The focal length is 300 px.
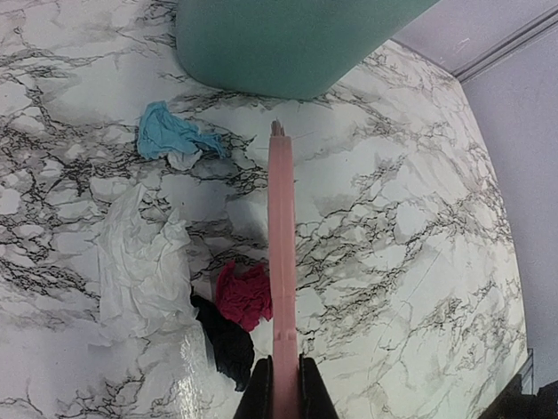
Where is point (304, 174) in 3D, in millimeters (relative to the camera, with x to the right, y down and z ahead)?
(25, -35, 297)

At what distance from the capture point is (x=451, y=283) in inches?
14.38

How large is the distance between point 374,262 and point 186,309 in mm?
198

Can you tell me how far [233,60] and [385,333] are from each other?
305 mm

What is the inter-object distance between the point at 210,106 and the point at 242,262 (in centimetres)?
14.9

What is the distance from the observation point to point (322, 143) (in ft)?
1.055

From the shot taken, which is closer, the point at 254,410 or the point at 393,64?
the point at 254,410

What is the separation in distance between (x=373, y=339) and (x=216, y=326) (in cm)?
16.8

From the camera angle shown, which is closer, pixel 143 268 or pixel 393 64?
pixel 143 268

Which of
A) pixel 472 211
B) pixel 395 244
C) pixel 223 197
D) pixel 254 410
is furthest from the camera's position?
pixel 472 211

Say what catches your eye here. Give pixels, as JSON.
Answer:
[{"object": "crumpled clear plastic sheet", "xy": [140, 263]}]

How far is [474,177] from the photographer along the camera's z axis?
1.609ft

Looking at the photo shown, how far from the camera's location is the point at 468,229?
1.398 ft

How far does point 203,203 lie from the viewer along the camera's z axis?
24.1cm

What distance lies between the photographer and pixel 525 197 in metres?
0.528

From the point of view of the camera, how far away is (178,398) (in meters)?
0.184

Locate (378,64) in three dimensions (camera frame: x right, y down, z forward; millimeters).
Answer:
(163, -241, 440)

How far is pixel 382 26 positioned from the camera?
0.203 meters
